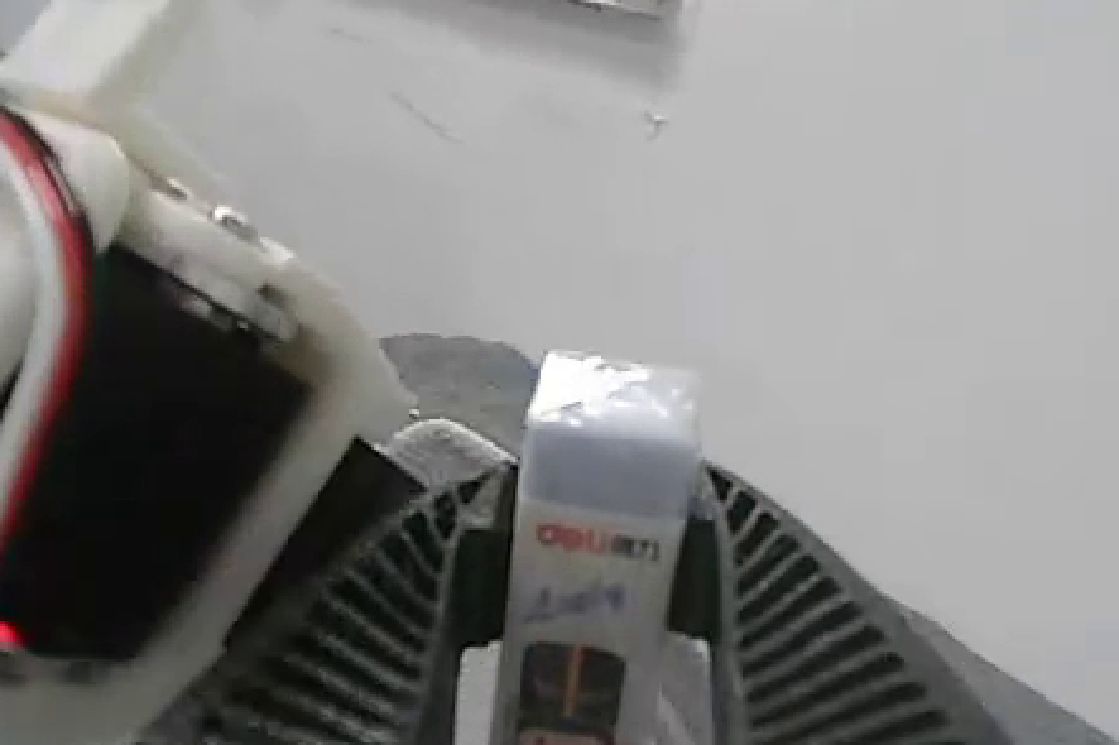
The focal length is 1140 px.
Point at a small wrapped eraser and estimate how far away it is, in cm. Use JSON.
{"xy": [592, 637], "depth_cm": 12.0}
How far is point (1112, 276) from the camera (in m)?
0.50
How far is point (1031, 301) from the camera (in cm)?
52.3
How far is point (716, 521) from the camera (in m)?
0.11
